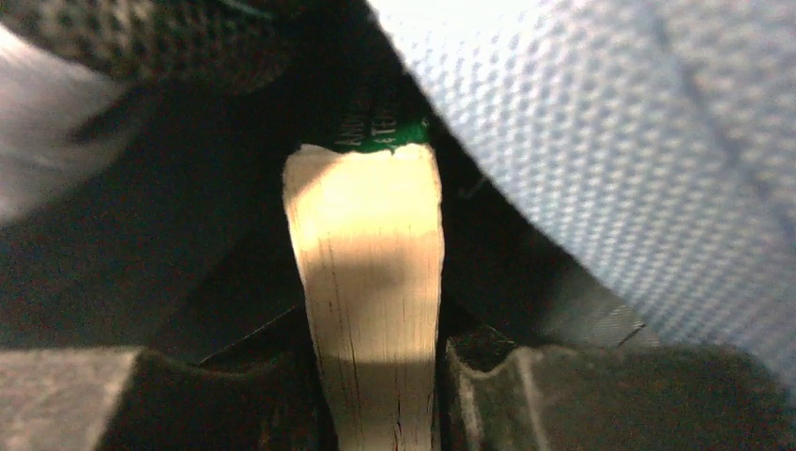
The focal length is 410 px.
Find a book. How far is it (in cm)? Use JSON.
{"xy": [363, 193], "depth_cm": 6.9}
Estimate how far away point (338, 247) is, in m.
0.074
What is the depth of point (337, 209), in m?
0.070
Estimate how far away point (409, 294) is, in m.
0.078
